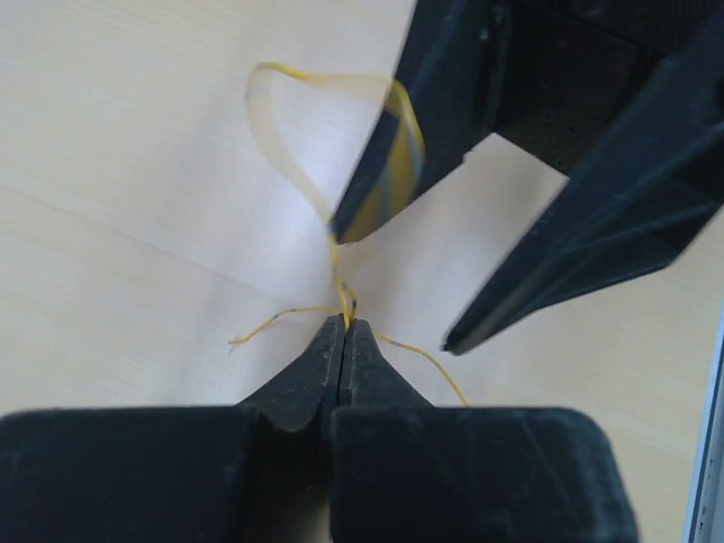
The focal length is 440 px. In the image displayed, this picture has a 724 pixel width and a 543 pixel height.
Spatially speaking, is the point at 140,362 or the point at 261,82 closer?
the point at 140,362

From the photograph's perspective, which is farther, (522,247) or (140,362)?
(140,362)

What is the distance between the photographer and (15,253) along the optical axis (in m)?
0.23

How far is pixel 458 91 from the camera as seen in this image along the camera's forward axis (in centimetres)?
13.2

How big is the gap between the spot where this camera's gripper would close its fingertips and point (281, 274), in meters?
0.11

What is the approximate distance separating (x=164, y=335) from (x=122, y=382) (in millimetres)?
31

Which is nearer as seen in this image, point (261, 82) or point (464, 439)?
point (464, 439)

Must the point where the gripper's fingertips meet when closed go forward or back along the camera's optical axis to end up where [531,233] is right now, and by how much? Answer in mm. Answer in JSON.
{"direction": "back", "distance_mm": 48}

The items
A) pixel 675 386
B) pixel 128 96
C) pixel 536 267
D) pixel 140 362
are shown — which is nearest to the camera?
pixel 536 267

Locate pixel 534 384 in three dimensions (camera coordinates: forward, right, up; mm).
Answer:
(263, 101, -63)

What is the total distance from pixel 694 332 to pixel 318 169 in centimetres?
26.7

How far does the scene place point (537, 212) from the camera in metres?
0.29

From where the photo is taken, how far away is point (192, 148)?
0.25 metres

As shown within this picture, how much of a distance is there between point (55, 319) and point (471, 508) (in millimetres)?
255

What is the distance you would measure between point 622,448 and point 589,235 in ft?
0.73

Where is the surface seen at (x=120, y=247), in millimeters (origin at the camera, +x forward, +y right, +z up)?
(236, -132, 17)

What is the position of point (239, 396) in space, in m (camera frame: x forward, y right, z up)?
(0.233, -0.066, -0.062)

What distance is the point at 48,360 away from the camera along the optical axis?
22.0 cm

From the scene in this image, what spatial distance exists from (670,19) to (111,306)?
0.25 m

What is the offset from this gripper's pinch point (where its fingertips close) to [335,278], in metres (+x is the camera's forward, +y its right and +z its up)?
(0.104, -0.011, 0.016)

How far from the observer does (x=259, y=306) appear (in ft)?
0.80

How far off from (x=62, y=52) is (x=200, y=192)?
0.11m

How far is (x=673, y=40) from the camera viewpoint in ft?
0.33

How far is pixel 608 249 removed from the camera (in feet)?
0.42

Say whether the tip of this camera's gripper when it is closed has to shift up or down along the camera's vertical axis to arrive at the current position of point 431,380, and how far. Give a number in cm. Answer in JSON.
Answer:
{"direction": "down", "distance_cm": 4.2}

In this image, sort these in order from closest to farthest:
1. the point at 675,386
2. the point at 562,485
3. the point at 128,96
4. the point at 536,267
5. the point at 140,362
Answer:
the point at 562,485 < the point at 536,267 < the point at 140,362 < the point at 128,96 < the point at 675,386

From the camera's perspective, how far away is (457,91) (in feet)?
0.43
